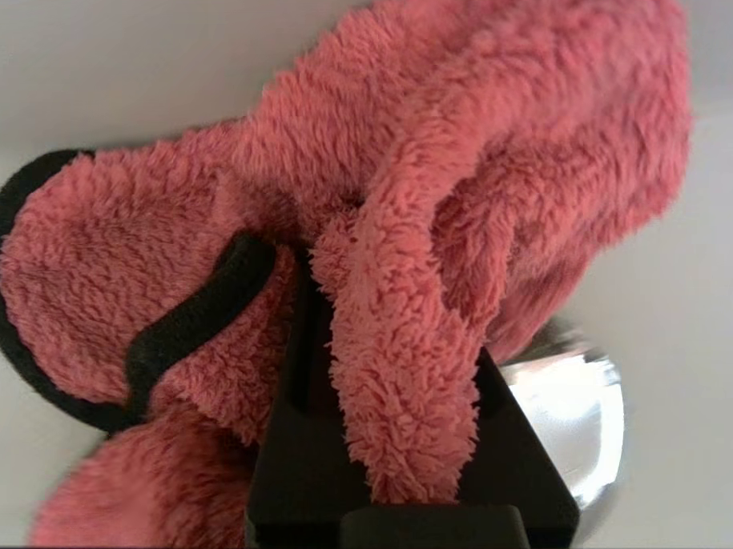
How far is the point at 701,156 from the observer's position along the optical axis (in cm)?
13.5

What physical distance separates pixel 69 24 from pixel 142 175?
37mm

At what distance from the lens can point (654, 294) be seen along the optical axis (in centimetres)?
14.0

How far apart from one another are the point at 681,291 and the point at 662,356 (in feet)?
0.06

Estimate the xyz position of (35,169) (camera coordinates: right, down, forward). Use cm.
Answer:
(-8.0, -2.5, 11.9)

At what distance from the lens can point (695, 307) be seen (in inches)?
5.56

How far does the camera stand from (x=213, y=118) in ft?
0.40

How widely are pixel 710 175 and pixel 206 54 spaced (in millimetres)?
127

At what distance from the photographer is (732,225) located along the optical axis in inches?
5.40

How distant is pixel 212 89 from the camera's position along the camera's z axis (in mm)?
120

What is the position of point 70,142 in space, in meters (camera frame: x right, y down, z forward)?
(-0.072, -0.032, 0.120)

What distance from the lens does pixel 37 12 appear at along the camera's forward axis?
111 mm

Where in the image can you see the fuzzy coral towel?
(376, 212)

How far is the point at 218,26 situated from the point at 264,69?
0.01m

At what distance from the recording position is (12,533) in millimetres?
131
